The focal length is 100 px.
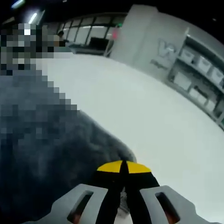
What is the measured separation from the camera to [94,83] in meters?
0.291

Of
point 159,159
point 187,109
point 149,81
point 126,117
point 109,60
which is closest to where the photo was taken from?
point 159,159

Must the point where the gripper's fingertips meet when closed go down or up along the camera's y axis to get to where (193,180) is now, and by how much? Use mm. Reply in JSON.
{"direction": "down", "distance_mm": 65}

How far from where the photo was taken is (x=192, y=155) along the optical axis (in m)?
0.157

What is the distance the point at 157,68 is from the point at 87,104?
8.371 ft

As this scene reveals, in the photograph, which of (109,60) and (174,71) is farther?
(174,71)

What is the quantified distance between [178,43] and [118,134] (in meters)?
2.788

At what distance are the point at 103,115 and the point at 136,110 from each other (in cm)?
8.9

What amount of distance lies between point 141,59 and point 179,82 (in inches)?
46.94

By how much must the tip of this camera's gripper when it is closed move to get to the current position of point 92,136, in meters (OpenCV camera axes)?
(-0.051, -0.027, 0.013)

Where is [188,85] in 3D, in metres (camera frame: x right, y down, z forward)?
(1.585, -0.594, 1.581)

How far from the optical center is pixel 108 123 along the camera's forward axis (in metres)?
0.170

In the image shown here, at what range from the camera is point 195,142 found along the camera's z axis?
201 millimetres

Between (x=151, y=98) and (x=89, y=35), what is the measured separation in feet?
15.617

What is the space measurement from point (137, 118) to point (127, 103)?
5.6cm

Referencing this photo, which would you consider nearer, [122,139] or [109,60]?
[122,139]

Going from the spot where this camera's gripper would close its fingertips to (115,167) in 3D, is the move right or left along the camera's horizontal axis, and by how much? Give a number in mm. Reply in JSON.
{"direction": "left", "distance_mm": 19}

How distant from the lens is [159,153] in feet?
0.471

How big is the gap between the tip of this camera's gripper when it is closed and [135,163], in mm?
29

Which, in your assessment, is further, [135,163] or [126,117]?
[126,117]

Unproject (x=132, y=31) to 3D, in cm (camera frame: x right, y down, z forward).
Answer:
(48.7, -216.0, 195.5)

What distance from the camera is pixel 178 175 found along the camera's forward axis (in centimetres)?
11.1

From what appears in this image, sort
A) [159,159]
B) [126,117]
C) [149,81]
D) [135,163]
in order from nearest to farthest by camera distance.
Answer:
[135,163]
[159,159]
[126,117]
[149,81]

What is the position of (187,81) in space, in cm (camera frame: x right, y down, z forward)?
(155.1, -65.8, 156.5)

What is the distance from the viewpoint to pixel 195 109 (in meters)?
0.523

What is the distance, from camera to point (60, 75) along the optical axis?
0.938 ft

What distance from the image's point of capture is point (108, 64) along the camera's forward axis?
621 millimetres
